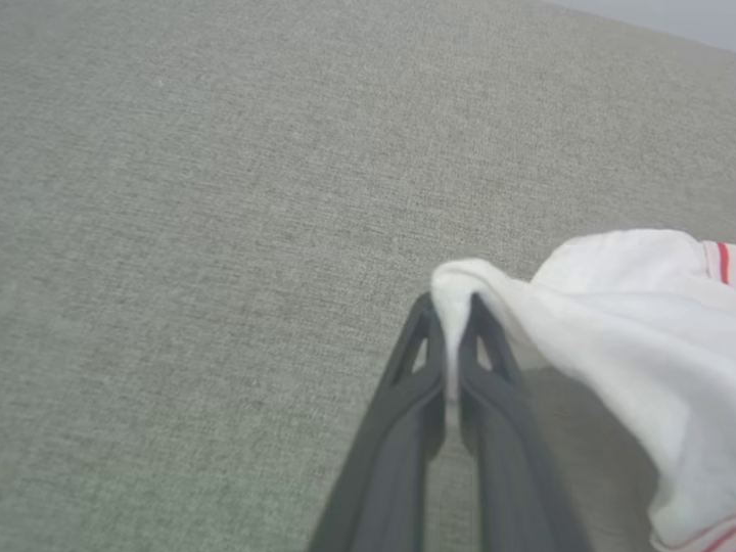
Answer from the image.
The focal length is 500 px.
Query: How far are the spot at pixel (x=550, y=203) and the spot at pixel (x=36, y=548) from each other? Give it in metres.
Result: about 0.192 metres
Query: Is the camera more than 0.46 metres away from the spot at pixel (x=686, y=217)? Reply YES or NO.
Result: NO
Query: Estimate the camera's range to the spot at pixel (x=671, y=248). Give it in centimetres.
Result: about 13.1 centimetres
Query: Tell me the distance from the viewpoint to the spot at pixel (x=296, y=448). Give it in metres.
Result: about 0.145 metres
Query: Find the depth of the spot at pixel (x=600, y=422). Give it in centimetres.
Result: about 14.6 centimetres
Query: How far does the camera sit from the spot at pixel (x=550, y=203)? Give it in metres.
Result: about 0.199 metres
